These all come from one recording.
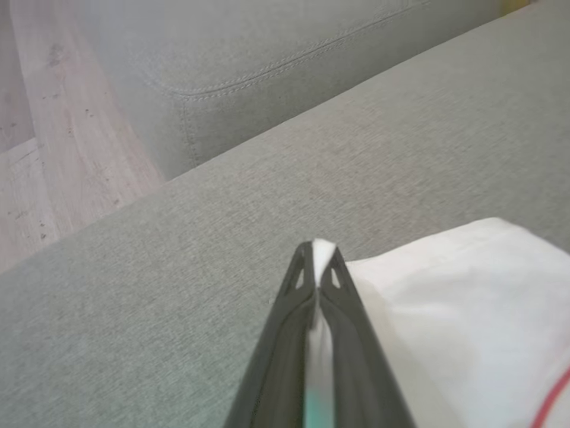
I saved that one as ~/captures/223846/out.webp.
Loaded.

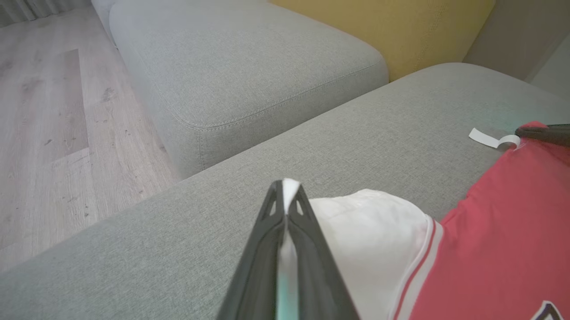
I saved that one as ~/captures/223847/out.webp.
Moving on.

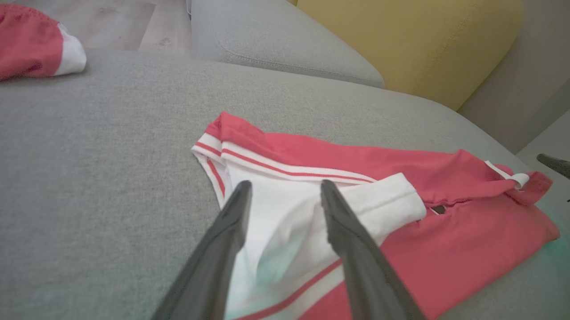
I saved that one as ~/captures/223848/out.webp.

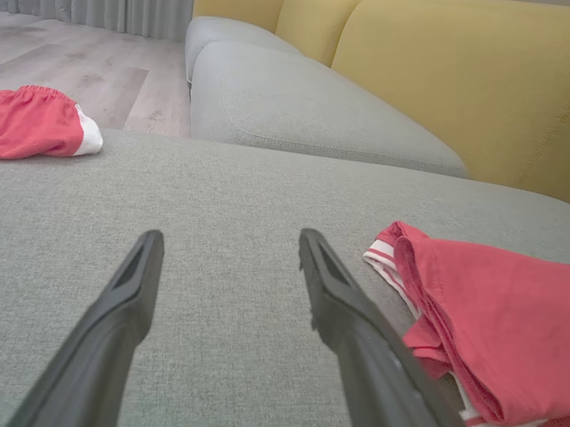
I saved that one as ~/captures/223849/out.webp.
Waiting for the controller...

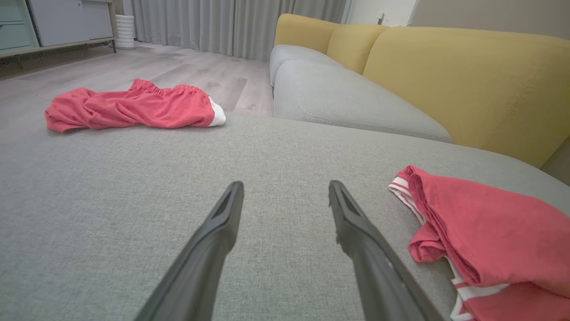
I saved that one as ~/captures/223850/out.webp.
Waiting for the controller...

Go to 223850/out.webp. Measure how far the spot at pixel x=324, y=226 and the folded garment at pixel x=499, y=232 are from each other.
Around 0.167 m
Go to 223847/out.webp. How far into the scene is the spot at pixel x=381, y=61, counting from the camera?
Around 0.560 m
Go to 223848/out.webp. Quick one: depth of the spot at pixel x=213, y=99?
Around 0.238 m
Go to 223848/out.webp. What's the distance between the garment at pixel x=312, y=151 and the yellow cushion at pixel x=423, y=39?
Around 0.697 m
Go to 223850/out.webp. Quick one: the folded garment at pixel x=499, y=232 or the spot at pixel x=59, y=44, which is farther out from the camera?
The spot at pixel x=59, y=44
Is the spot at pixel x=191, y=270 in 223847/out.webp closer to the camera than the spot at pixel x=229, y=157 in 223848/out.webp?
No
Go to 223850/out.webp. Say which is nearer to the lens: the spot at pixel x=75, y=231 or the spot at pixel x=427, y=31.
The spot at pixel x=75, y=231
